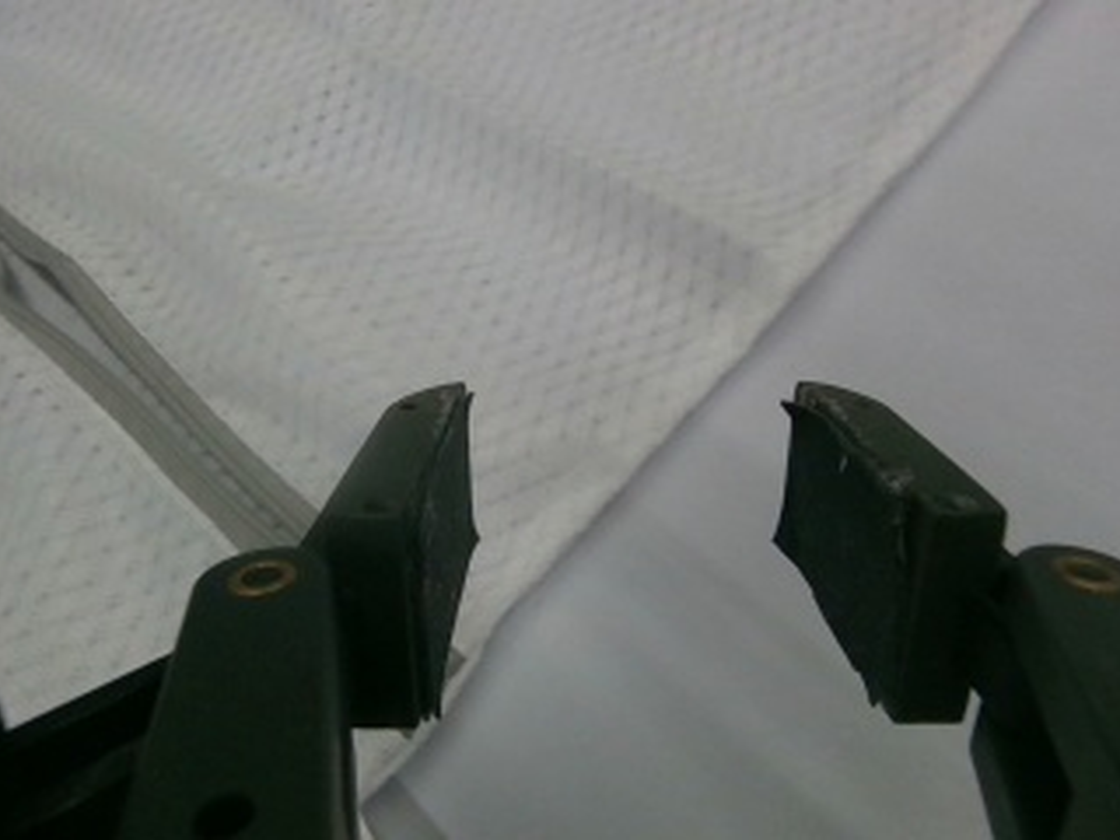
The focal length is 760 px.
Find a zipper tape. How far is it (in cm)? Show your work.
Position in the image: (110, 351)
Edge pixels: (35, 342), (92, 285)
Apparent span = √((92 - 35)² + (342 - 285)²) = 81 px
True span ≈ 1.9 cm
Depth = focal length × true span / apparent span = 760 × 1.9 / 81 = 17.8 cm
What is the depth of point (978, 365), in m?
0.16
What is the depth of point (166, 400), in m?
0.18
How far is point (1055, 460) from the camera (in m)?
0.15
